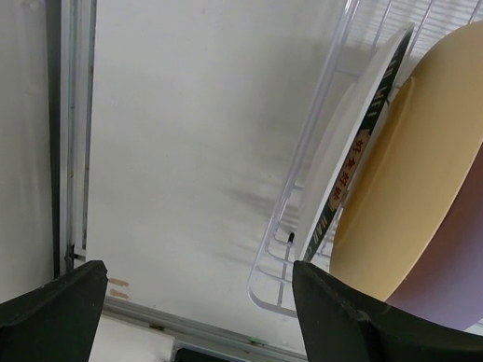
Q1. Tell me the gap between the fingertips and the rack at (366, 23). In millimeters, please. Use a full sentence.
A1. The rack at (366, 23) lies roughly 283 millimeters from the fingertips.

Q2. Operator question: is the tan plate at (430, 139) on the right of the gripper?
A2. yep

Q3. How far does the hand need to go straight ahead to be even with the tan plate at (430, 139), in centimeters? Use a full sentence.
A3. Projected onto the approach axis, the distance from the fingertips to the tan plate at (430, 139) comes to 6.0 centimeters.

